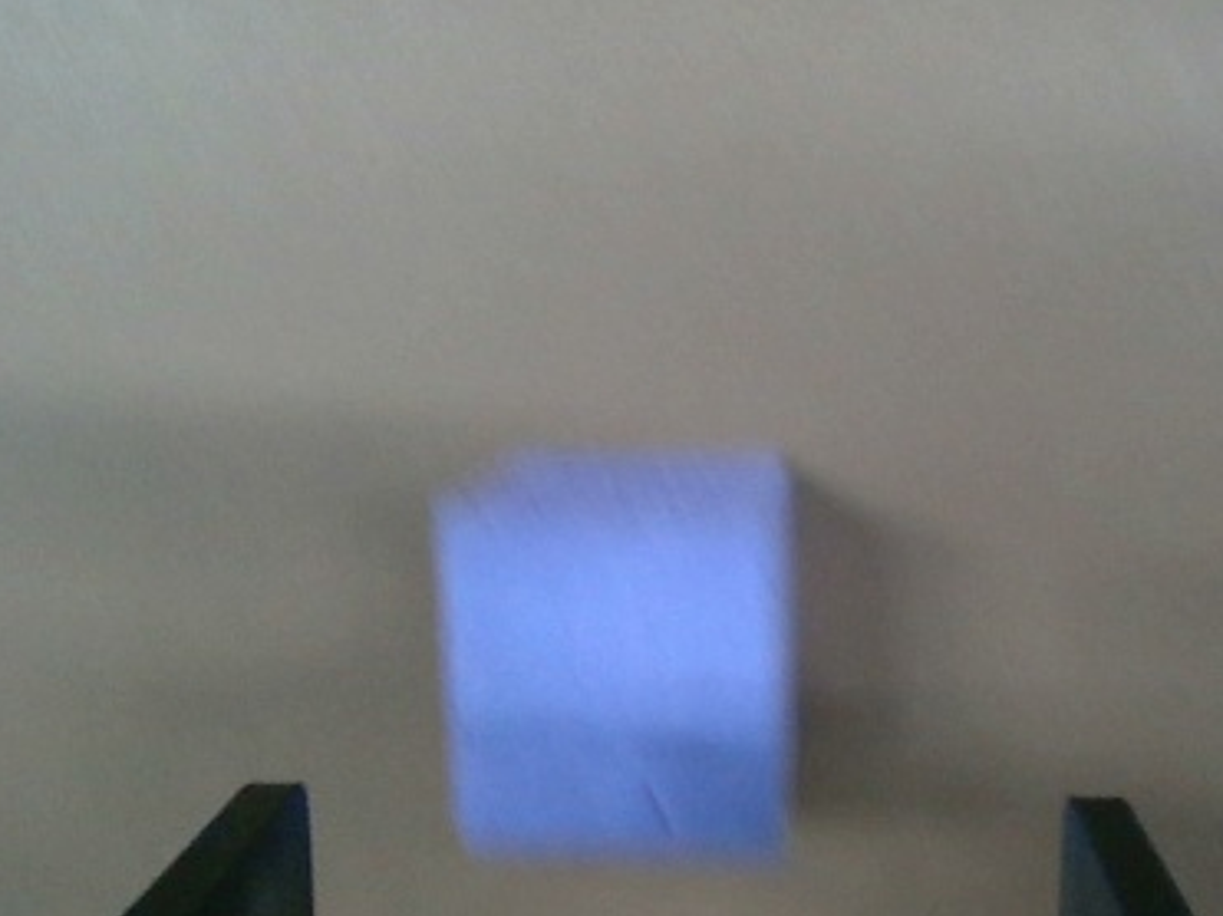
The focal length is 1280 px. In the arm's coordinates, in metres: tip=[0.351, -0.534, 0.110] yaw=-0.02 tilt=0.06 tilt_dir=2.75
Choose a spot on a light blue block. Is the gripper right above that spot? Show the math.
Light blue block: pixel (614, 584)
Going straight down, the gripper lands at: (726, 713)
Gap right in the picture ≈ -0.018 m
Gap up in the picture ≈ 0.023 m
Picture right, in the arm's axes = (cos(yaw), sin(yaw)) = (cos(-0.02), sin(-0.02)) = (1.000, -0.020)
Picture up, in the arm's axes = (-sin(yaw), cos(yaw)) = (0.020, 1.000)
Move = gap right × picture right + gap up × picture up = -0.018 × (1.000, -0.020) + 0.023 × (0.020, 1.000) = (-0.018, 0.023) m
Goal = tip + move = (0.351, -0.534) + (-0.018, 0.023) = (0.333, -0.511) m
Length of the move = √((-0.018)² + 0.023²) = 0.029 m
Lined up (within 0.02 m)? 0.029 ≥ 0.02, so no
